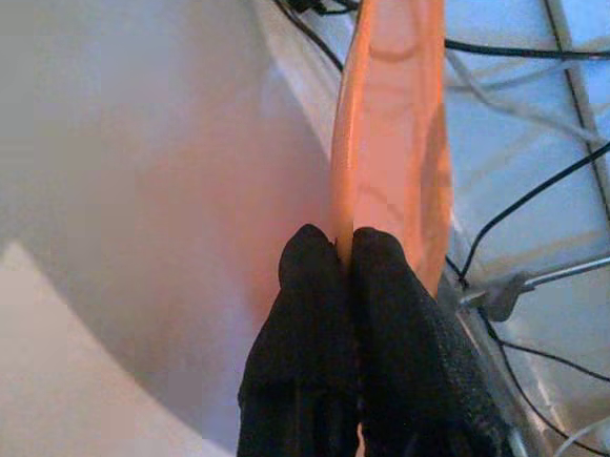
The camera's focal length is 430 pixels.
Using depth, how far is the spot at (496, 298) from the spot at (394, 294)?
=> Roughly 48.3 cm in a straight line.
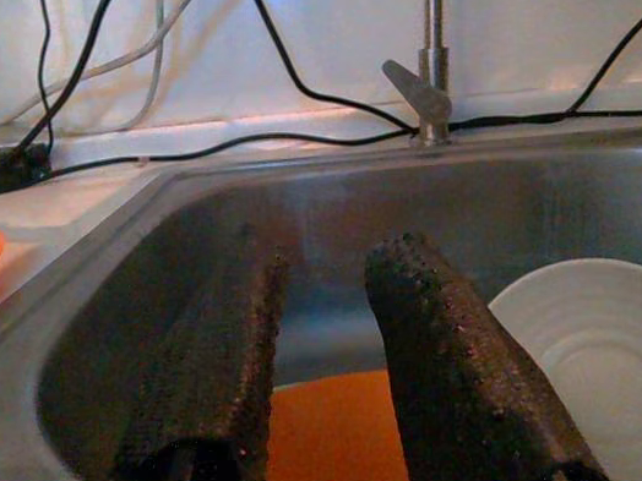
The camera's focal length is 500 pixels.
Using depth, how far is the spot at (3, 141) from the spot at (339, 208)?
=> Roughly 38.1 cm in a straight line.
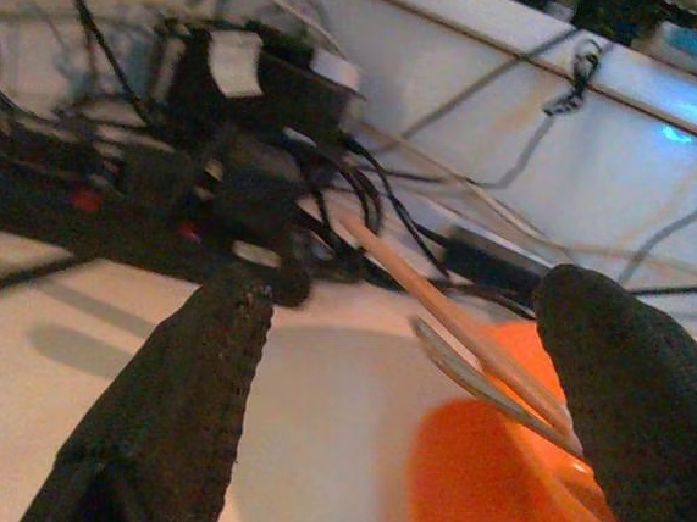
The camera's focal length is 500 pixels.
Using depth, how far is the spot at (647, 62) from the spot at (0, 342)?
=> Roughly 50.8 cm in a straight line.
